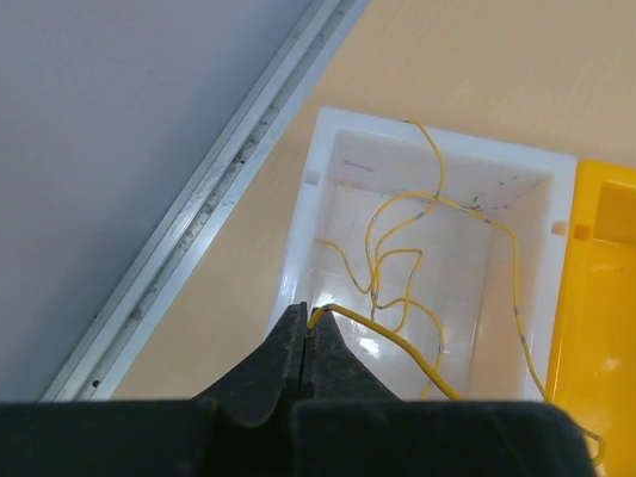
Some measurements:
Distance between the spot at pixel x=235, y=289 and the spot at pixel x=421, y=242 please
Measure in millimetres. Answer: ~115 millimetres
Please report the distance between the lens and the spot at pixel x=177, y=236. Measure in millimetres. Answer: ~311 millimetres
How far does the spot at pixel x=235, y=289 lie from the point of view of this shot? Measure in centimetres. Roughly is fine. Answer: ~28 centimetres
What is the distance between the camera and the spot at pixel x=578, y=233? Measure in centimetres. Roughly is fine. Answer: ~20 centimetres
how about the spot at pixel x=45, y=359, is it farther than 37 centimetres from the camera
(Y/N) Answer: N
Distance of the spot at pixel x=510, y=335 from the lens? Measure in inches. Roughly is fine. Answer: ~8 inches
